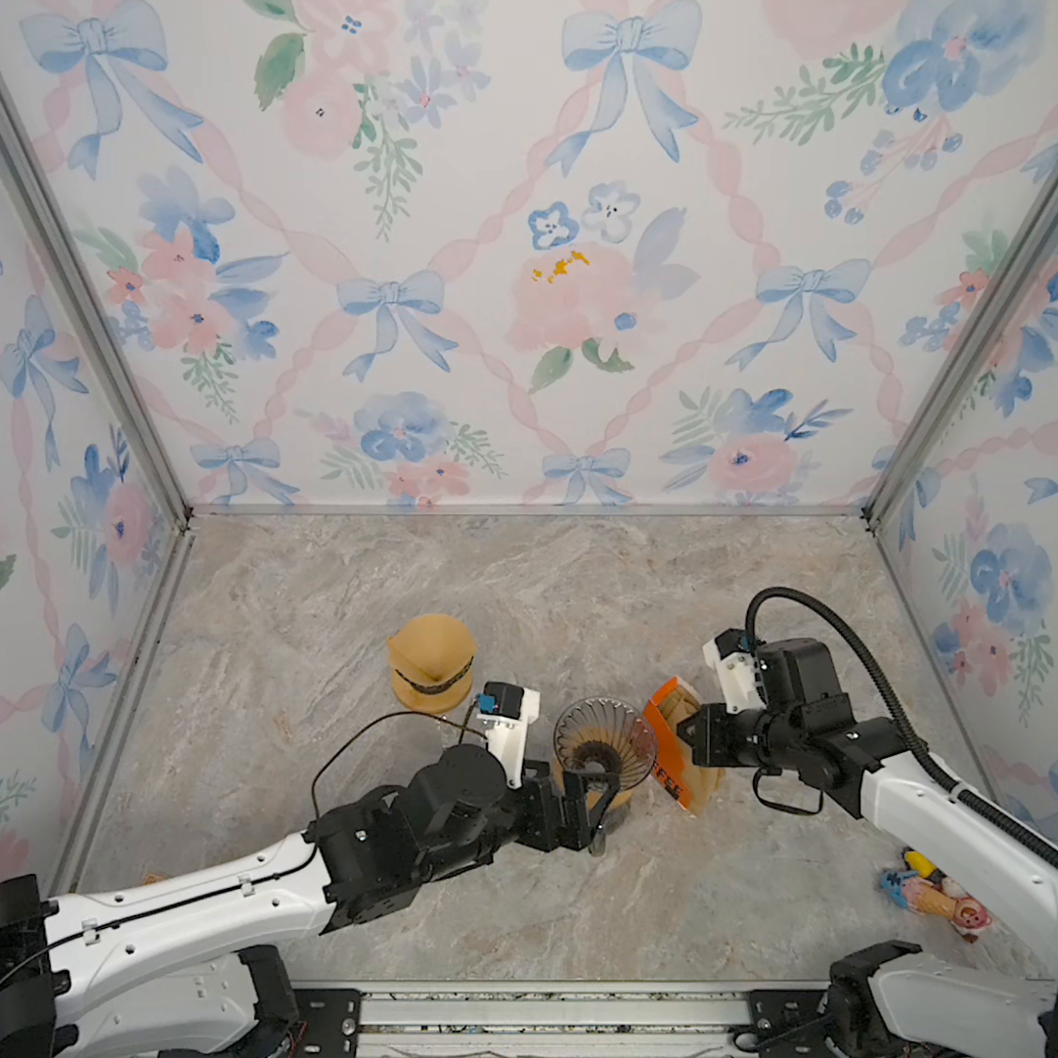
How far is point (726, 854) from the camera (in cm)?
88.1
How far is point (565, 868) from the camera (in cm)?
86.9
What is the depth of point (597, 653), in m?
1.067
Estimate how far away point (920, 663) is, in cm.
106.5
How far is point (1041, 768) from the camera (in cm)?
91.4
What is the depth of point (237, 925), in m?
0.489
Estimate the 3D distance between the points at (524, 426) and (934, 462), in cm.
64.9
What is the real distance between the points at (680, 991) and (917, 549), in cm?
81.0
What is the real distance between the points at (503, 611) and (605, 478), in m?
0.317
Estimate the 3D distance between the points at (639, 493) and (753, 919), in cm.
70.5
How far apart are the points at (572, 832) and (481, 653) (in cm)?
45.0
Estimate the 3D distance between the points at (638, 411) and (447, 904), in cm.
76.1
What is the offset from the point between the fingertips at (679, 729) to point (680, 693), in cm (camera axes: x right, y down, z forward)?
1.1, -3.8, 3.7
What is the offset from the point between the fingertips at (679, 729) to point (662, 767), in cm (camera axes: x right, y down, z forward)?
-0.9, 5.5, 4.3
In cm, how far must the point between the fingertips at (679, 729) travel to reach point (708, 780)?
7.7
